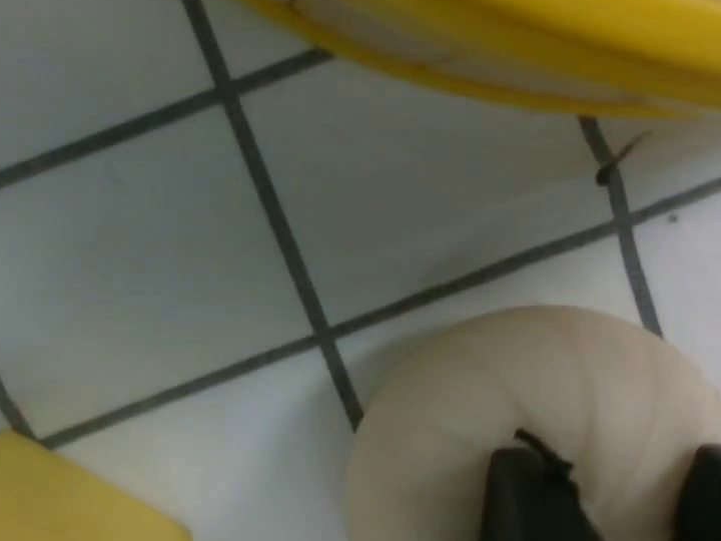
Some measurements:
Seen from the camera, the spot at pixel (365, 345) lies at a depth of 13.9 centimeters.
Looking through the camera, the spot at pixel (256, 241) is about 13.4 centimeters away.
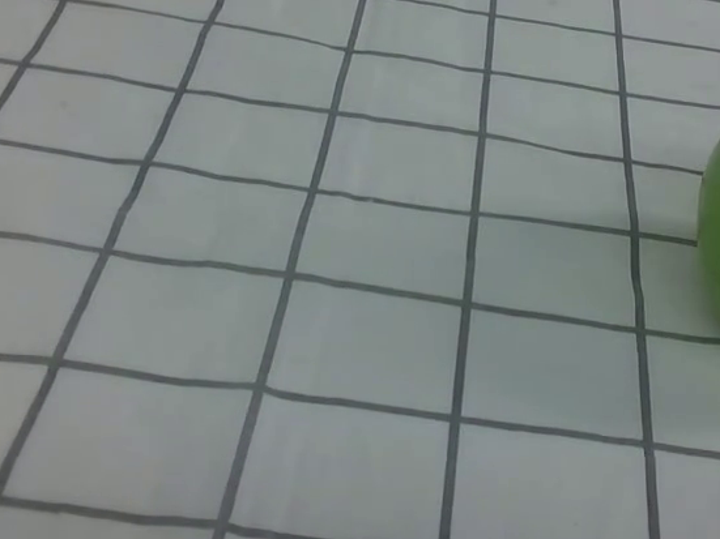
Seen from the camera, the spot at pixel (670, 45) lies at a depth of 41.9 centimeters.
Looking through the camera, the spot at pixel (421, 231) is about 32.7 centimeters away.
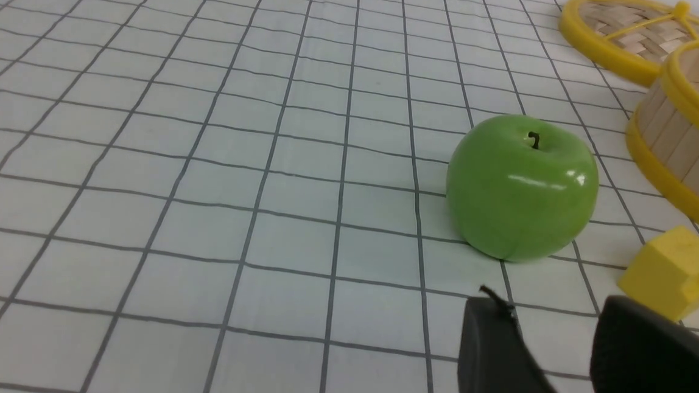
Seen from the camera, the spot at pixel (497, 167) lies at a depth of 27.3 centimeters.
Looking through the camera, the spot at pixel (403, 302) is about 27.5 centimeters away.
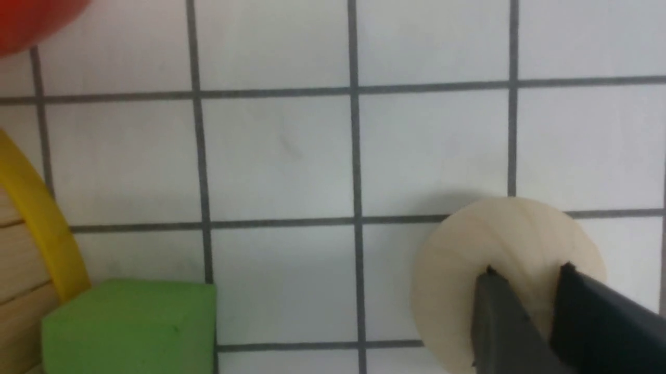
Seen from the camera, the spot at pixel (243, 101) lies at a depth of 14.6 centimeters.
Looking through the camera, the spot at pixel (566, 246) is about 11.8 centimeters away.
